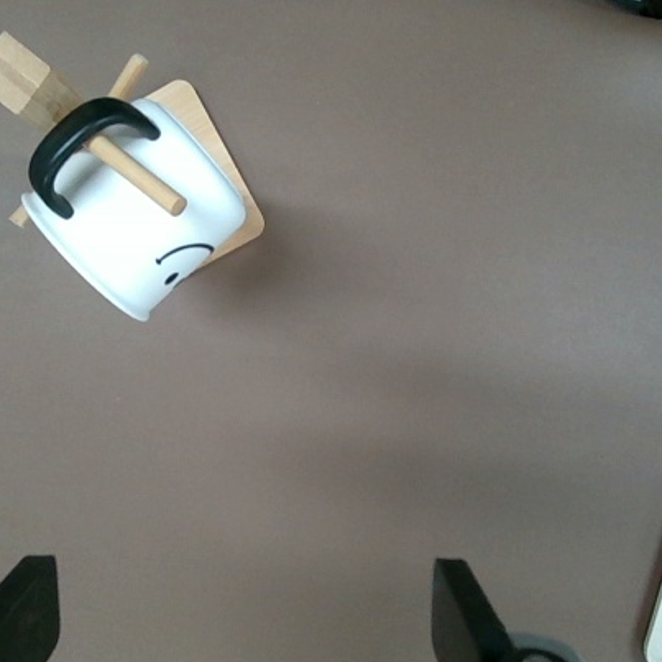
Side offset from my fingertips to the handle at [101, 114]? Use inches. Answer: left by 2.9 inches
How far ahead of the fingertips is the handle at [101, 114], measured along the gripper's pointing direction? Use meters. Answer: 0.135 meters
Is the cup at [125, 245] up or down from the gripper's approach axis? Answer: up
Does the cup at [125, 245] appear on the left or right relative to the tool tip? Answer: left
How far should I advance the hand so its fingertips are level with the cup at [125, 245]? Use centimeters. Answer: 16.1 centimeters
